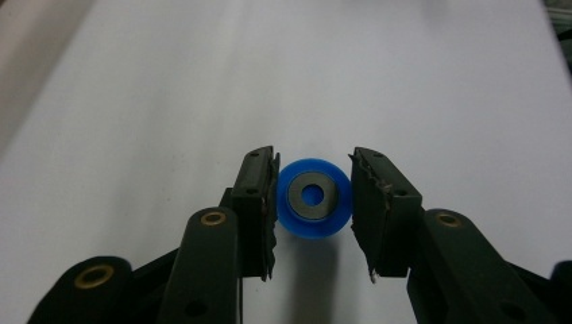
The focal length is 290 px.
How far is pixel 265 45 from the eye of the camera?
0.171 meters

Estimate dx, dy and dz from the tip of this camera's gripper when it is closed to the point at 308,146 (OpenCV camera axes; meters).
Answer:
(0.001, -0.015, 0.029)

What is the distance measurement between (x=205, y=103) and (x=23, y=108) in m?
0.093

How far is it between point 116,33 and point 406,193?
186mm

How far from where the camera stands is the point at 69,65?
162 millimetres

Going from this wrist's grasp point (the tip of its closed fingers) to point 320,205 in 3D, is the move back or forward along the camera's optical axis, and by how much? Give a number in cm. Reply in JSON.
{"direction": "back", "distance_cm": 2.7}

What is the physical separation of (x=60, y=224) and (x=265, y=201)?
0.106m

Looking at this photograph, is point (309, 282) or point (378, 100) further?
point (378, 100)

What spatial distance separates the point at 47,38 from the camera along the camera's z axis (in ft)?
0.560

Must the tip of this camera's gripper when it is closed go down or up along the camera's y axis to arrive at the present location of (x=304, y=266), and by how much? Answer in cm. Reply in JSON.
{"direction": "down", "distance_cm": 3.5}

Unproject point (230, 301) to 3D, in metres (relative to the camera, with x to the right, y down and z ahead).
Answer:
(-0.009, 0.023, 0.047)

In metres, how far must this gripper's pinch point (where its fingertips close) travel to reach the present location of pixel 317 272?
0.037

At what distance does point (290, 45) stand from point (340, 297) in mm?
136

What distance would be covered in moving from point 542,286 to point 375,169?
0.139 ft

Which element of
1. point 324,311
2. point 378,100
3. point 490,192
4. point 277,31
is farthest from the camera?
point 277,31

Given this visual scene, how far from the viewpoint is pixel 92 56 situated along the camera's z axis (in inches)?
6.52

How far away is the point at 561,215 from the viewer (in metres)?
0.130

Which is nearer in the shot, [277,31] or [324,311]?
[324,311]

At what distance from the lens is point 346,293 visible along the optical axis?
0.115 metres

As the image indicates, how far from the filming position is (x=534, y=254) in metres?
0.123

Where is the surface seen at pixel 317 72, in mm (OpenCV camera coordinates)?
(18, -50, 163)

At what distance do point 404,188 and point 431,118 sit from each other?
96 millimetres

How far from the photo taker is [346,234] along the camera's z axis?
125 millimetres

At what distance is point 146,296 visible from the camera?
6.2cm

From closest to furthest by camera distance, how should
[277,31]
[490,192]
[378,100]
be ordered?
[490,192], [378,100], [277,31]

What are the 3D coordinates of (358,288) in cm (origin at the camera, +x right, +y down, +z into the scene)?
(2.9, 5.0, 11.6)

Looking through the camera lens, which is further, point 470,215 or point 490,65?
point 490,65
